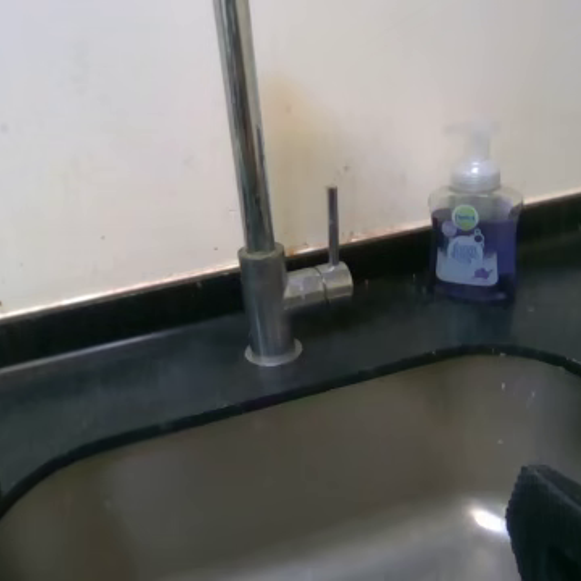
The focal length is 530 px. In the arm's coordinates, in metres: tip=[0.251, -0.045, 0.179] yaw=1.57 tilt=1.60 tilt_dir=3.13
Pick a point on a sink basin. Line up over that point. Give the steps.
Sink basin: pixel (386, 468)
Spot straight below the gripper: below the image
Offset right in the image ≈ 0.060 m
Offset up in the image ≈ 0.262 m
Image right, in the arm's axes = (cos(yaw), sin(yaw)) = (cos(1.57), sin(1.57)) = (0.001, 1.000)
Image up, in the arm's axes = (-sin(yaw), cos(yaw)) = (-1.000, 0.001)
Move = offset right × image right + offset up × image up = 0.060 × (0.001, 1.000) + 0.262 × (-1.000, 0.001) = (-0.262, 0.060) m
Target = tip + move = (0.251, -0.045) + (-0.262, 0.060) = (-0.011, 0.015) m
Distance to move = √((-0.262)² + 0.060²) = 0.269 m
Lined up to begin with (within 0.02 m)? 0.269 ≥ 0.02, so no
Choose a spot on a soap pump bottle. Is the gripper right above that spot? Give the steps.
Soap pump bottle: pixel (473, 226)
Spot straight below the gripper: below the image
Offset right in the image ≈ 0.176 m
Offset up in the image ≈ 0.389 m
Image right, in the arm's axes = (cos(yaw), sin(yaw)) = (cos(1.57), sin(1.57)) = (0.001, 1.000)
Image up, in the arm's axes = (-sin(yaw), cos(yaw)) = (-1.000, 0.001)
Move = offset right × image right + offset up × image up = 0.176 × (0.001, 1.000) + 0.389 × (-1.000, 0.001) = (-0.389, 0.176) m
Target = tip + move = (0.251, -0.045) + (-0.389, 0.176) = (-0.138, 0.131) m
Distance to move = √((-0.389)² + 0.176²) = 0.427 m
Lined up (within 0.02 m)? 0.427 ≥ 0.02, so no
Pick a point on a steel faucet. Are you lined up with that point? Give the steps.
Steel faucet: pixel (247, 178)
Spot straight below the gripper: below the image
Offset right in the image ≈ -0.014 m
Offset up in the image ≈ 0.323 m
Image right, in the arm's axes = (cos(yaw), sin(yaw)) = (cos(1.57), sin(1.57)) = (0.001, 1.000)
Image up, in the arm's axes = (-sin(yaw), cos(yaw)) = (-1.000, 0.001)
Move = offset right × image right + offset up × image up = -0.014 × (0.001, 1.000) + 0.323 × (-1.000, 0.001) = (-0.323, -0.014) m
Target = tip + move = (0.251, -0.045) + (-0.323, -0.014) = (-0.072, -0.059) m
Distance to move = √((-0.323)² + (-0.014)²) = 0.323 m
Lined up (within 0.02 m)? 0.323 ≥ 0.02, so no
